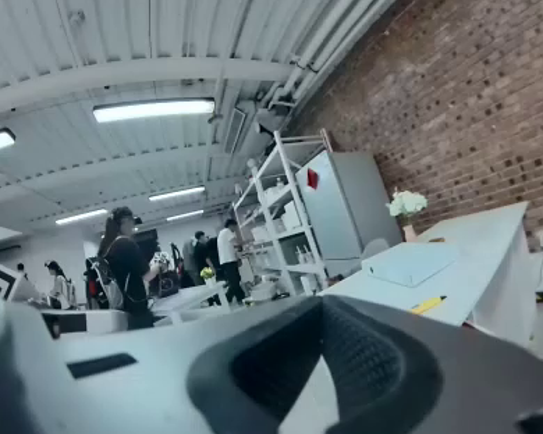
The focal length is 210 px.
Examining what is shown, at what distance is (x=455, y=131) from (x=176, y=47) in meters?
2.622

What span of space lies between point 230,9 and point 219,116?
46.83 inches

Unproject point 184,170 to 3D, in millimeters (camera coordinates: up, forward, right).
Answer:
(961, 4524, -1901)

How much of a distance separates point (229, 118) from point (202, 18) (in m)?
1.714

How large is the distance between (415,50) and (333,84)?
3.452 feet

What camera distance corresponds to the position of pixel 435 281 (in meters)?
0.520

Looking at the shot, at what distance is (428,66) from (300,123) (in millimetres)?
1945

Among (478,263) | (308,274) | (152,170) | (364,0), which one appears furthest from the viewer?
(152,170)

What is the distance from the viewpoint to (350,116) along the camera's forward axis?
193.8cm

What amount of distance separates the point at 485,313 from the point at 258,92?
331.6cm

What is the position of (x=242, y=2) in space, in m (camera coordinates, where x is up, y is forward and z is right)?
(1.768, 1.297, -0.358)

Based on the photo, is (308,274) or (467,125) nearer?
(467,125)

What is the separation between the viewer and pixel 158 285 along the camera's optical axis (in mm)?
1980

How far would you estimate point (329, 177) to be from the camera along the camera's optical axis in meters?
1.564

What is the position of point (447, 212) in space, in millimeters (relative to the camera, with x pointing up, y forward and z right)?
(4, 1262, 1330)

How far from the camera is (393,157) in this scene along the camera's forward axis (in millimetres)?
1603

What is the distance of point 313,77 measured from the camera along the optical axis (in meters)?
1.954

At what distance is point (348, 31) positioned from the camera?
1390mm

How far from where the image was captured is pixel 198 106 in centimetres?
210.6

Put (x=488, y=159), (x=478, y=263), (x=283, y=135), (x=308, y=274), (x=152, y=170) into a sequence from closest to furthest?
(x=478, y=263) → (x=488, y=159) → (x=308, y=274) → (x=283, y=135) → (x=152, y=170)

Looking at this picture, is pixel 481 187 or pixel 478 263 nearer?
pixel 478 263

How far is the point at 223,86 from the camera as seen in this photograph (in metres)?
2.462

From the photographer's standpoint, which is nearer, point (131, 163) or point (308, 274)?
point (308, 274)
